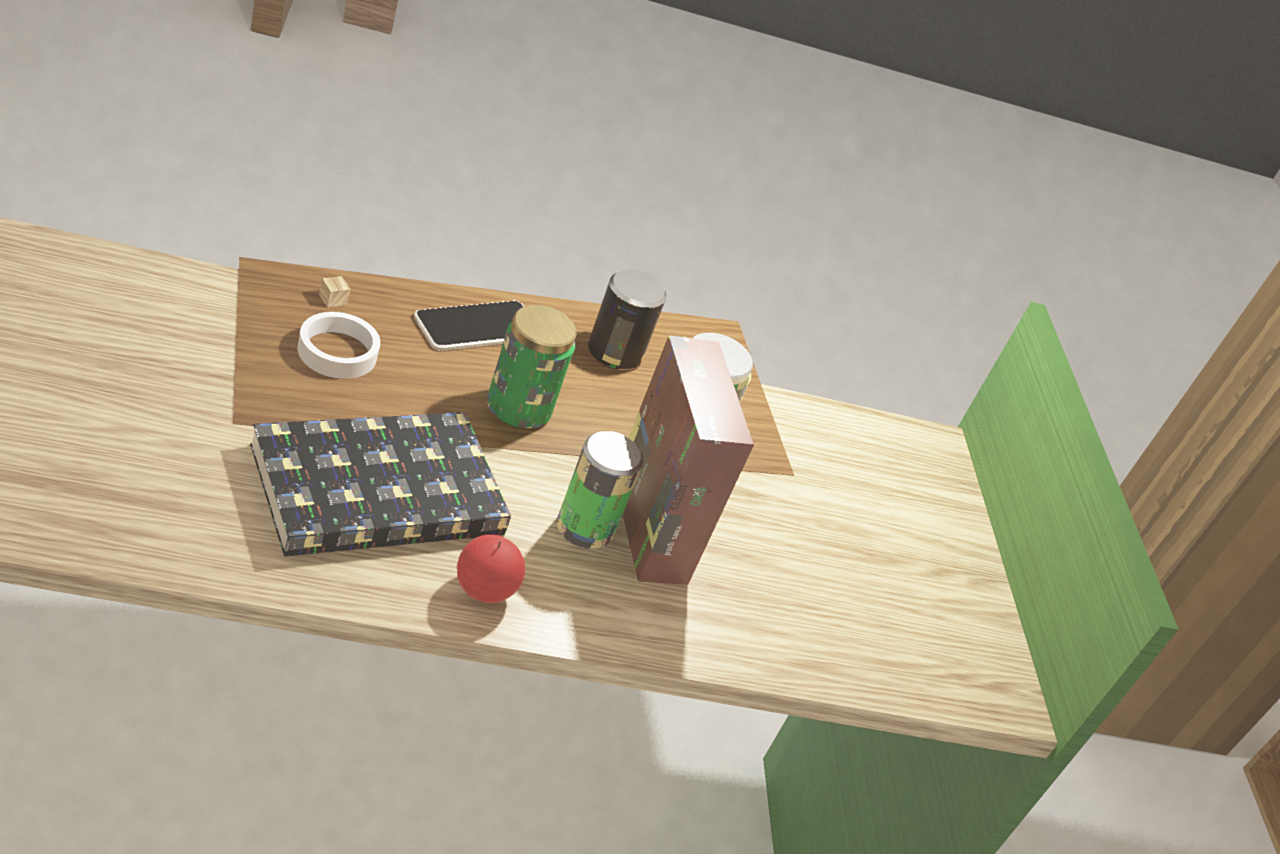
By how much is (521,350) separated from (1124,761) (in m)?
1.679

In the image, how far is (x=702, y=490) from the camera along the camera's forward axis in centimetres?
146.0

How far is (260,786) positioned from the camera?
211.8cm

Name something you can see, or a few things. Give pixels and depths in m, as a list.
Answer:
- phone (467,324): 1.773 m
- book (376,482): 1.493 m

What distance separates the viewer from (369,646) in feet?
7.777

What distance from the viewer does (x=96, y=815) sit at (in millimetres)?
2009

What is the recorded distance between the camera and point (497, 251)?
3.335 metres

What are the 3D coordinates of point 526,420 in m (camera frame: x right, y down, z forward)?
(-0.132, -0.008, 1.655)

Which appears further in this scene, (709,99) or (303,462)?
(709,99)

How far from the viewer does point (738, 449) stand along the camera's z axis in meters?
1.428

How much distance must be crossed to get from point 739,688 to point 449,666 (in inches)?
40.13

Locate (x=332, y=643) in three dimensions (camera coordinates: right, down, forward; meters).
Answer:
(-0.508, 0.358, 2.353)

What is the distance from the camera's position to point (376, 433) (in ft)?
5.081

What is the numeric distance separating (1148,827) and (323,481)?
1804 mm

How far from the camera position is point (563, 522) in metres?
1.546

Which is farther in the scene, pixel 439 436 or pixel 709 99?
pixel 709 99

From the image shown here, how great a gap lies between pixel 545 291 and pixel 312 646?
3.924 ft

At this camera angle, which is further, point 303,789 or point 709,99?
point 709,99
